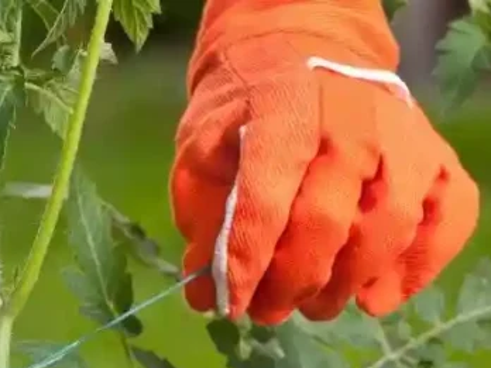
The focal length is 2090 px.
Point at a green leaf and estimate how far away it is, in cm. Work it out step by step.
Position in the image: (98, 260)
Edges: (74, 174), (124, 333)
Apparent span = sqrt((124 - 74)^2 + (333 - 174)^2) = 167 px
Physical span ≈ 6.2 cm
Distance from the camera = focal length * physical span / apparent span = 2090 * 6.2 / 167 = 77.6 cm
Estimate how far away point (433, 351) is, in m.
0.82
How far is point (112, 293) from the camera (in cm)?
78.1
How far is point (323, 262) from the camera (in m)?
0.74
